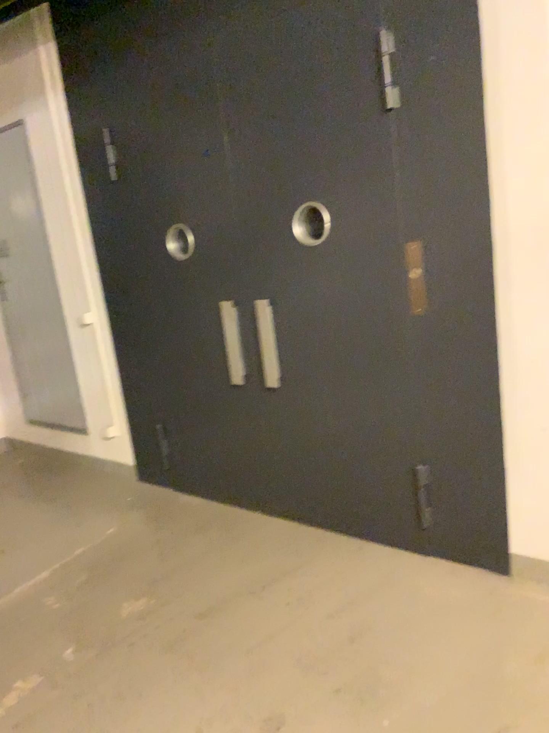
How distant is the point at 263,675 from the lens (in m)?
2.16

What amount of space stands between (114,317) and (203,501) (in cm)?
131

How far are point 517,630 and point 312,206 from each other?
190cm

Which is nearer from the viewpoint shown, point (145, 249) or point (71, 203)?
point (145, 249)

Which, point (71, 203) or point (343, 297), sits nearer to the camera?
point (343, 297)

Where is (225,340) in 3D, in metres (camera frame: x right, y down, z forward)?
(-0.26, -0.10, 3.34)

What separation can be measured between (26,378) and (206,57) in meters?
3.00

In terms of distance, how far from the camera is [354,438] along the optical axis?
296 centimetres

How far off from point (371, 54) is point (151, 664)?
250 centimetres

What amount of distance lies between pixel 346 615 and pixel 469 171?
5.85 ft

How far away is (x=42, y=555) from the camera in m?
3.25

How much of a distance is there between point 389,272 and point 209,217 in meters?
1.09

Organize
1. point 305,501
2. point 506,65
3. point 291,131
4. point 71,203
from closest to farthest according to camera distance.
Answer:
point 506,65 → point 291,131 → point 305,501 → point 71,203

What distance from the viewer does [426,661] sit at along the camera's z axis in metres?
2.12

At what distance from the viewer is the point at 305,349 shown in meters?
3.01

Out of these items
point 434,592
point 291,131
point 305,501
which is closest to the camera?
point 434,592

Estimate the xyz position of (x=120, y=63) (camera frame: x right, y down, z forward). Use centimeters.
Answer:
(-84, -162, 337)

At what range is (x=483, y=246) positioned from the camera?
232 centimetres

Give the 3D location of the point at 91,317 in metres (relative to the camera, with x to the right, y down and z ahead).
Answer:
(-1.23, -0.27, 4.14)

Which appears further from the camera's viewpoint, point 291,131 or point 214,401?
point 214,401

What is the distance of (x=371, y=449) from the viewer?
2908mm

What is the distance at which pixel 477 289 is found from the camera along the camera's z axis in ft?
7.82

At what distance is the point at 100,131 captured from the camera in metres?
3.62
